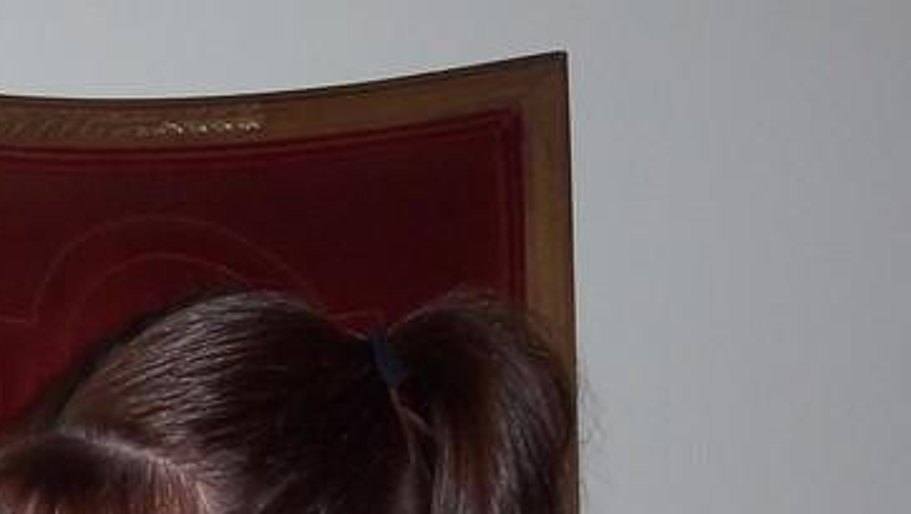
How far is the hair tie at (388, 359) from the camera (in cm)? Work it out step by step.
Opposite edges: (375, 331), (397, 388)
Real span ~ 2.8 cm
Span in the image = sqrt((397 - 375)**2 + (388 - 331)**2) = 61 px
Focal length ~ 3290 px
Distance from the camera = focal length * real span / span in the image = 3290 * 2.8 / 61 = 151.0 cm
